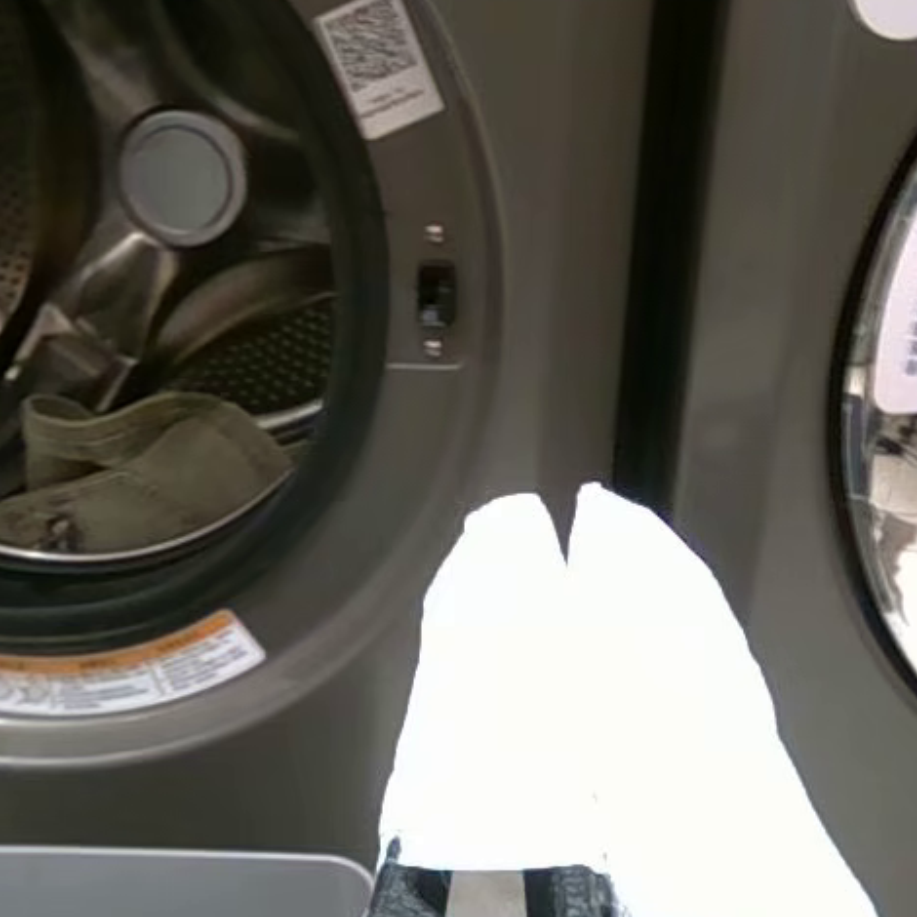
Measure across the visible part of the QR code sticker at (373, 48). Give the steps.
Physical span ~ 5.7 cm
Edges: (353, 0), (407, 125)
Apparent span = sqrt((407 - 353)**2 + (125 - 0)**2) = 136 px
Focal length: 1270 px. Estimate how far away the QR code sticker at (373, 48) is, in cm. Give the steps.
Distance = focal length * physical span / apparent span = 1270 * 5.7 / 136 = 53.2 cm
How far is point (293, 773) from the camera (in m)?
0.773
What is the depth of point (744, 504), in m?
0.653
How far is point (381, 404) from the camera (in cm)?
64.0
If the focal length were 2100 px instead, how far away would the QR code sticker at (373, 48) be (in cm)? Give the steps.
Distance = focal length * physical span / apparent span = 2100 * 5.7 / 136 = 88.0 cm
